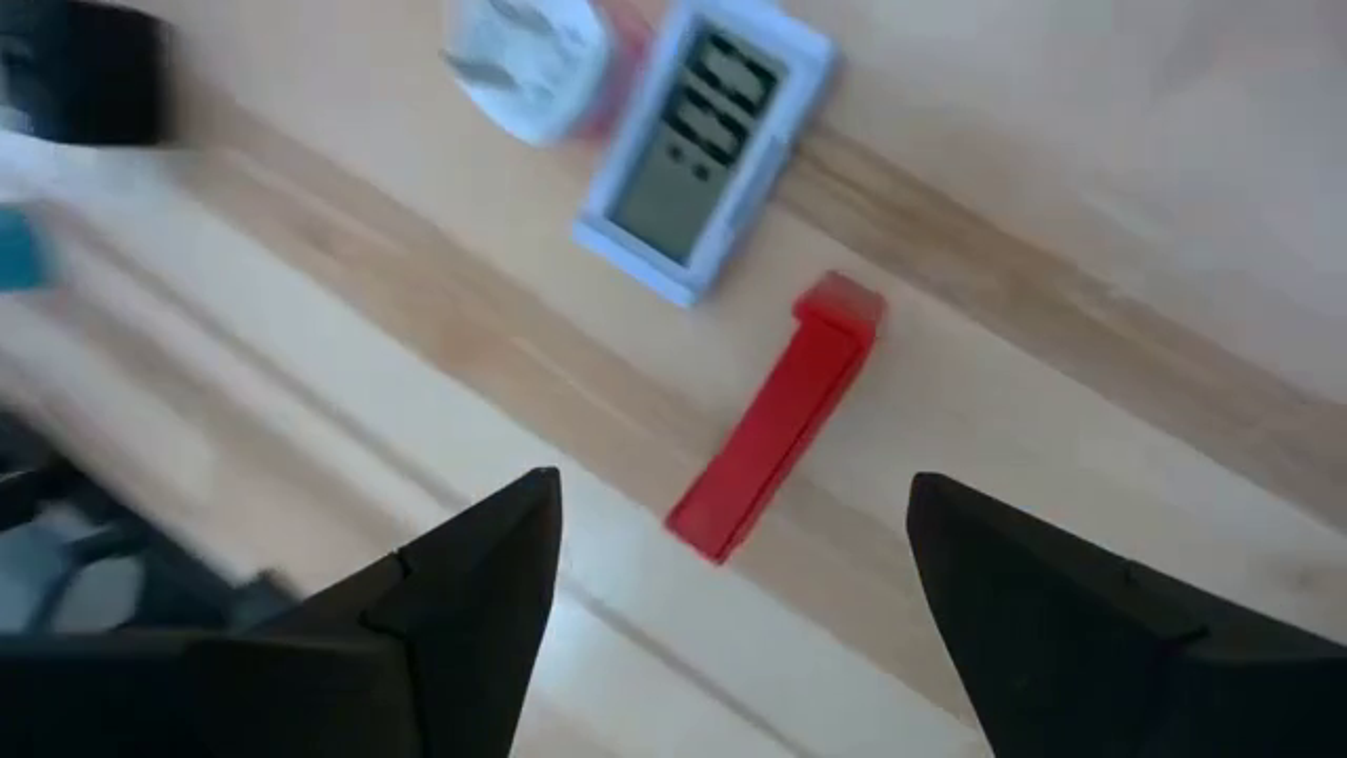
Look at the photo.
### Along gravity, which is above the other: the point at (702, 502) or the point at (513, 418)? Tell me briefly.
The point at (702, 502) is higher.

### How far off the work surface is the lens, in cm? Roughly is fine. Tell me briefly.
It's 16 cm up.

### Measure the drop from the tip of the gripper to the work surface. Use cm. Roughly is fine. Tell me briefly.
The drop is 6 cm.

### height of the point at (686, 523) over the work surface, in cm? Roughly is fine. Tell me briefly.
It's 3 cm up.

